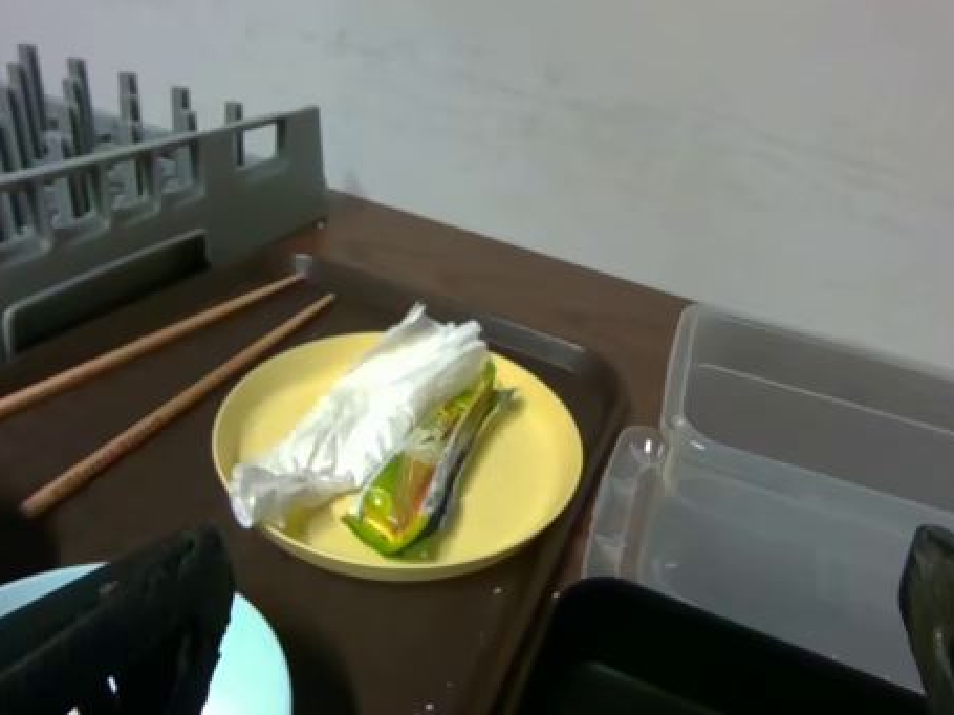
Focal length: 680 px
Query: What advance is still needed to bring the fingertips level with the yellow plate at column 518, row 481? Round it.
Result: 22 centimeters.
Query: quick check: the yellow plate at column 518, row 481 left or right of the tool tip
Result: Left.
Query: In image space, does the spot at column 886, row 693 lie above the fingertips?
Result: No.
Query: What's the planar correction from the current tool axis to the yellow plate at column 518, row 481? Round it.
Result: Left 2 centimeters; down 14 centimeters.
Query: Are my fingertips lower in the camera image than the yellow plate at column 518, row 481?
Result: Yes.
